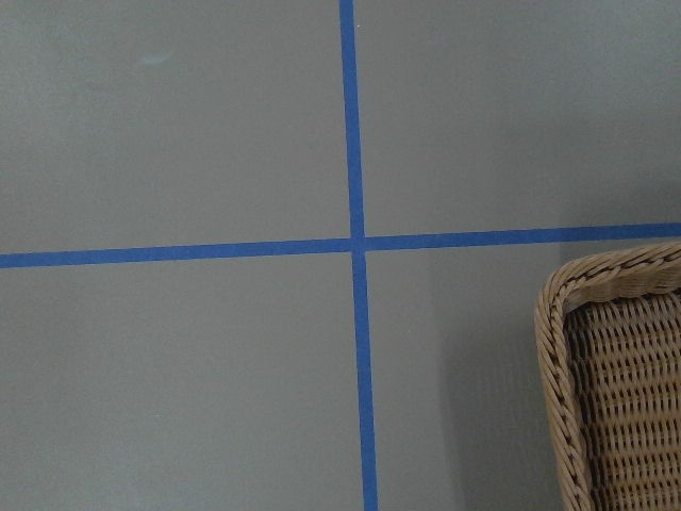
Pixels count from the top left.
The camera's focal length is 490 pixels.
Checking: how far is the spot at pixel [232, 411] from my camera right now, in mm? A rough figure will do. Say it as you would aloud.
Three hundred sixty-one millimetres
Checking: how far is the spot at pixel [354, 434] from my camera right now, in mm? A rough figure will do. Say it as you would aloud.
Three hundred fifty-seven millimetres
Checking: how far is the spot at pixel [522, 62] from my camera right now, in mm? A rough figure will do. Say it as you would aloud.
Three hundred sixty-two millimetres
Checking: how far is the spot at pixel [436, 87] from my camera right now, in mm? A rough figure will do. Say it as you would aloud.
Three hundred sixty-three millimetres
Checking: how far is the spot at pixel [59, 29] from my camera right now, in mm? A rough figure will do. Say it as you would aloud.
Three hundred sixty-nine millimetres
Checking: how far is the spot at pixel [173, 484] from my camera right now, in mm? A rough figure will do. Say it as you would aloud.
Three hundred sixty-one millimetres
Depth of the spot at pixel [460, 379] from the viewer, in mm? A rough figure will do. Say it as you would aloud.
Three hundred fifty-four millimetres
